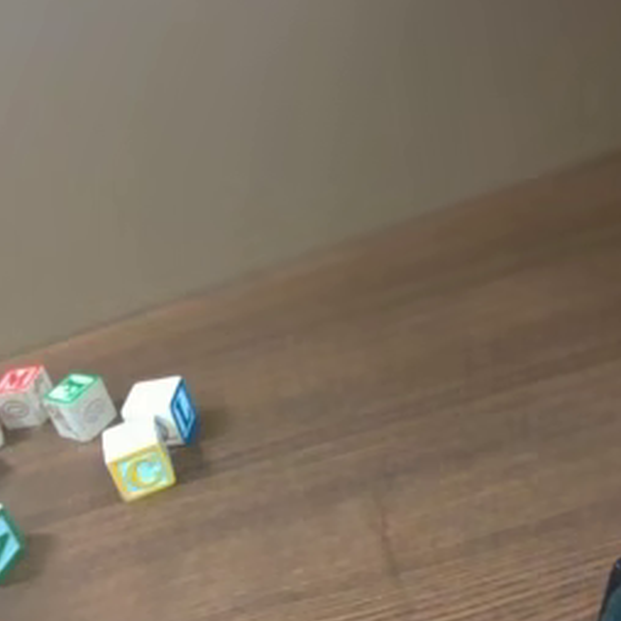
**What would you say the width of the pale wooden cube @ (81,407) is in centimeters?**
3.9

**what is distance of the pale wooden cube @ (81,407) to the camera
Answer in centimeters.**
49.1

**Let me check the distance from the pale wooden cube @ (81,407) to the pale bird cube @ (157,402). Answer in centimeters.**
6.4

